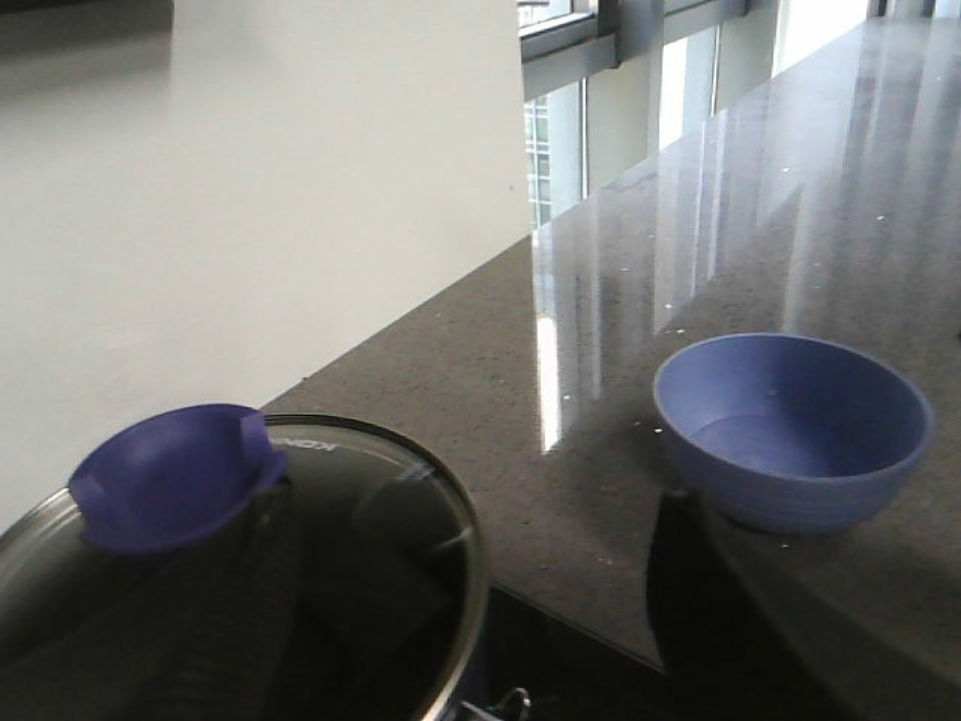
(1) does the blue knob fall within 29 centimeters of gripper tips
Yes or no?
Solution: yes
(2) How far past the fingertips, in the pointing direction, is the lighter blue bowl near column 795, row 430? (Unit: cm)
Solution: 33.8 centimeters
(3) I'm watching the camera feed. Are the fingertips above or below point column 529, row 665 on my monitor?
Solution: above
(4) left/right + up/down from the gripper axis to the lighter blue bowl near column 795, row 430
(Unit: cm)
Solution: 21.2 centimeters to the right, 16.2 centimeters down
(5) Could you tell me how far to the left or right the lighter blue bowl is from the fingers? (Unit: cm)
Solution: 21.2 centimeters to the right
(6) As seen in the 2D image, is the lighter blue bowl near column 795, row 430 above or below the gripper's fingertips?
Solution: above
